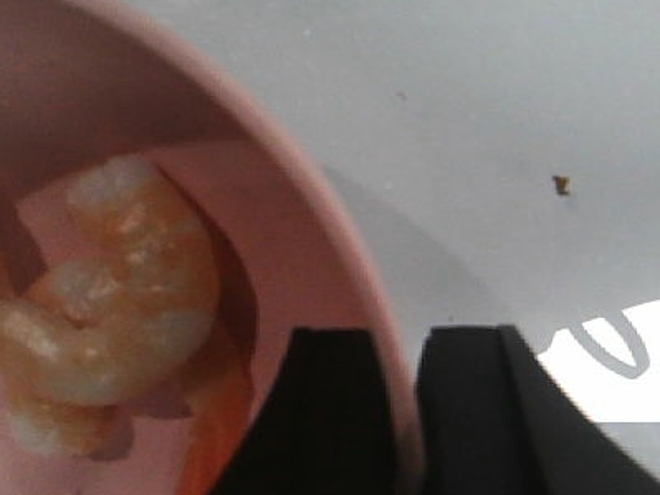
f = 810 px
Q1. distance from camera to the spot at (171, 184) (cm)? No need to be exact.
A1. Around 15 cm

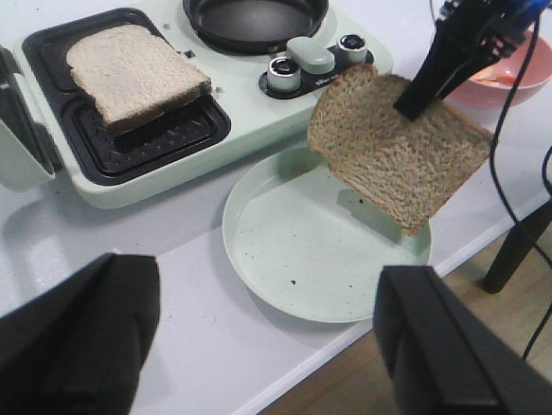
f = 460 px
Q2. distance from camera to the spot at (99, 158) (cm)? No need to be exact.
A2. Around 41 cm

